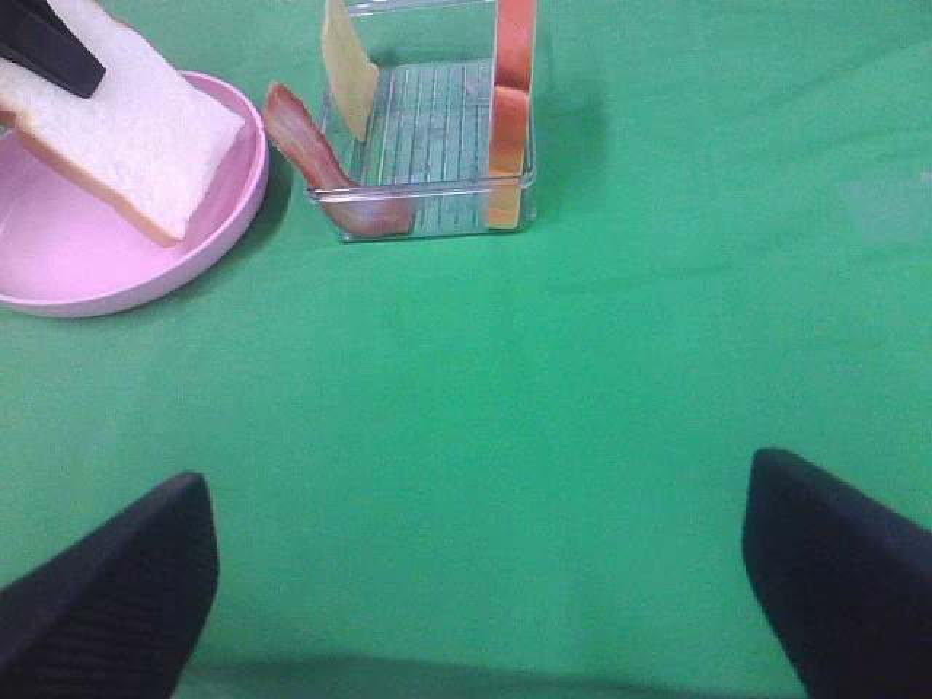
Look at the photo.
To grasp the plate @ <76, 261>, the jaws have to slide left.
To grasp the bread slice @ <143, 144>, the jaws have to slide left.
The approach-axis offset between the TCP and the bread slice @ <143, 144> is 0.333 m.
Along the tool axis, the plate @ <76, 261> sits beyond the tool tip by 0.340 m.
